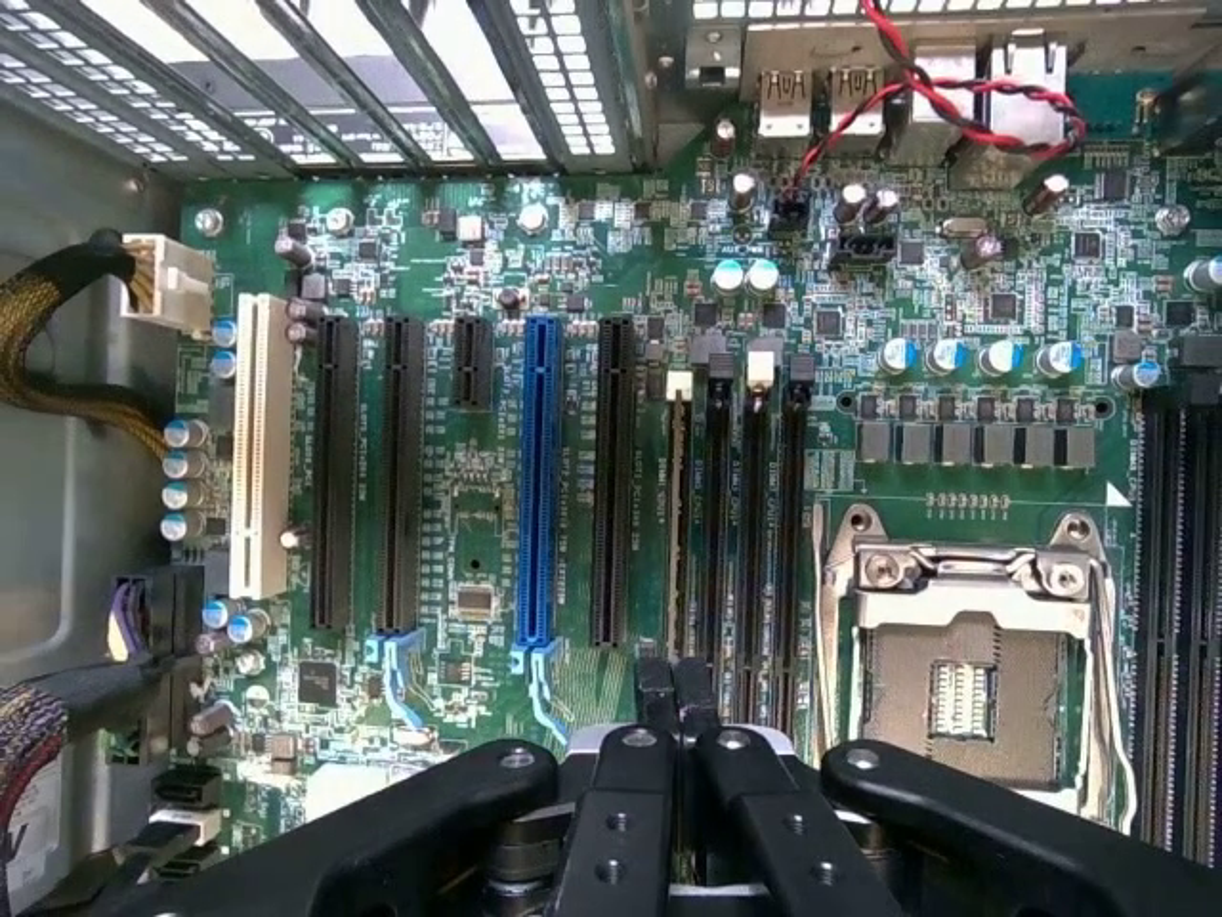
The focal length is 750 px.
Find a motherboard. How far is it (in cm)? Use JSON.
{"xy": [459, 249], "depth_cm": 21.7}
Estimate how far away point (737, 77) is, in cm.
18.2
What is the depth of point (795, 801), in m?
0.090
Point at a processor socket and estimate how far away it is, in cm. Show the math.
Position in the image: (963, 669)
Edge pixels: (816, 654), (1114, 666)
Span in pixels = √((1114 - 816)² + (666 - 654)²) = 298 px
Actual span ≈ 7.5 cm
Depth = focal length · actual span / span in pixels = 750 · 7.5 / 298 = 18.9 cm
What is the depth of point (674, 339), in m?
0.210
